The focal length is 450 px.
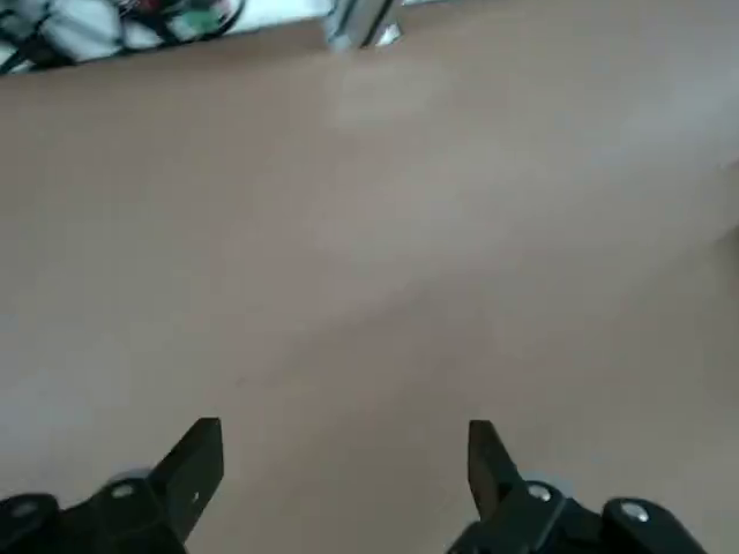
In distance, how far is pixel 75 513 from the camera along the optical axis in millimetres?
99

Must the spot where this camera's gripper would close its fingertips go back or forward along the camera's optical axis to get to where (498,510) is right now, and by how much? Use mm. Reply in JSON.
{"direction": "back", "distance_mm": 64}

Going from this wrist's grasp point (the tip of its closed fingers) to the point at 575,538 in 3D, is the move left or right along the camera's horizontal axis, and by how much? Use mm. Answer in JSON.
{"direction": "right", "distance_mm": 50}

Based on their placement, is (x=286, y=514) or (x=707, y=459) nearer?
(x=286, y=514)

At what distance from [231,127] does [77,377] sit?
0.803 ft

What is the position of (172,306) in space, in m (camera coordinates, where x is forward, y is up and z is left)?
(0.374, -0.019, 0.167)

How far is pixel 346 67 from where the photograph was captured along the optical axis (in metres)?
0.443

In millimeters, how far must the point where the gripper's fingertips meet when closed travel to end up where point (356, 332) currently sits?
268

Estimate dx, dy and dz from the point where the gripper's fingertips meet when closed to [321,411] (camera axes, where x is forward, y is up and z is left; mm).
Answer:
(251, -66, 37)

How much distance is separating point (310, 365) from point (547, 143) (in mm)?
369

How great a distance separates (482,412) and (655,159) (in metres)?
0.402

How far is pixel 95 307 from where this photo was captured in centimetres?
35.6

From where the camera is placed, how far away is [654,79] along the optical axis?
23.02 inches

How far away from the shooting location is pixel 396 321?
438mm

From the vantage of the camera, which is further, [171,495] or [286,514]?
[286,514]

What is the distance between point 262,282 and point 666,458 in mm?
518

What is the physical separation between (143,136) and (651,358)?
599 mm

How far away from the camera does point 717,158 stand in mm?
611

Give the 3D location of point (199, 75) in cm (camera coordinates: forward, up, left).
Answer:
(39.7, 18.6, 15.4)

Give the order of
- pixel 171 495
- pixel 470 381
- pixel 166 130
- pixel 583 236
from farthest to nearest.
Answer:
pixel 583 236 → pixel 470 381 → pixel 166 130 → pixel 171 495

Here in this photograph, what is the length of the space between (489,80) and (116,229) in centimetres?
40.9

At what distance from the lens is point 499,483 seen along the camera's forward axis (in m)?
0.106

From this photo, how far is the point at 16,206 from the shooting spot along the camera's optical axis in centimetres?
34.4

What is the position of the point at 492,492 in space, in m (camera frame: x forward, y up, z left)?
(0.110, -0.052, -0.030)

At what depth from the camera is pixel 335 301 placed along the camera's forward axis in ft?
1.379

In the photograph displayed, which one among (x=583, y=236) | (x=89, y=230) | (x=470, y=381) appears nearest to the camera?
(x=89, y=230)

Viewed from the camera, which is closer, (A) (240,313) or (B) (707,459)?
(A) (240,313)
